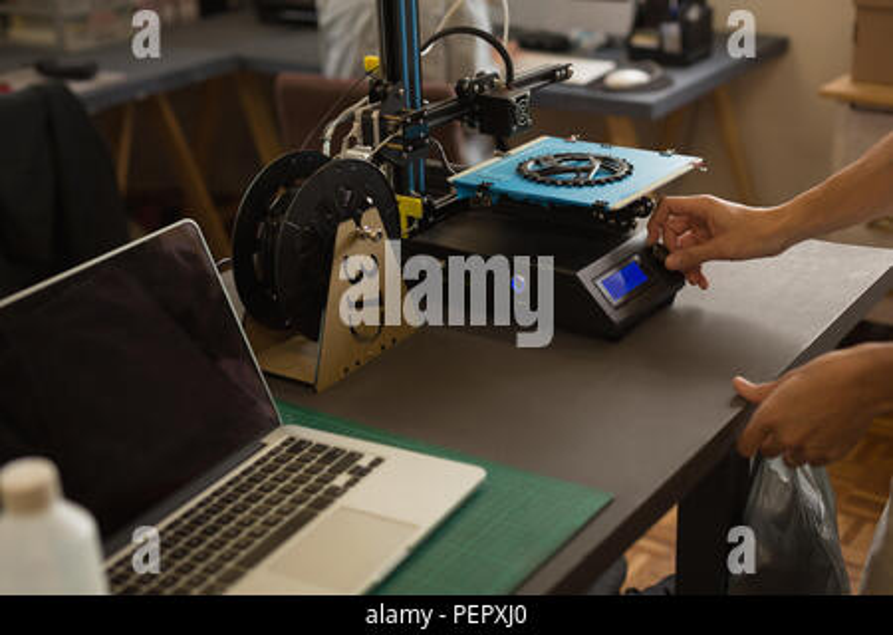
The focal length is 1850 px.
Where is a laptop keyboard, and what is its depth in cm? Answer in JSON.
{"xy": [245, 518], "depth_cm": 131.7}
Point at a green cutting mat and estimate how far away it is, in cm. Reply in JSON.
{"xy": [479, 524], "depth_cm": 132.3}
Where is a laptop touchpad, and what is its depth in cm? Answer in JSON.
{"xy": [344, 550], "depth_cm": 128.2}
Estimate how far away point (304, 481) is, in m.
1.36
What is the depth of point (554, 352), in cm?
156.0
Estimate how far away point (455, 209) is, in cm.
168.3
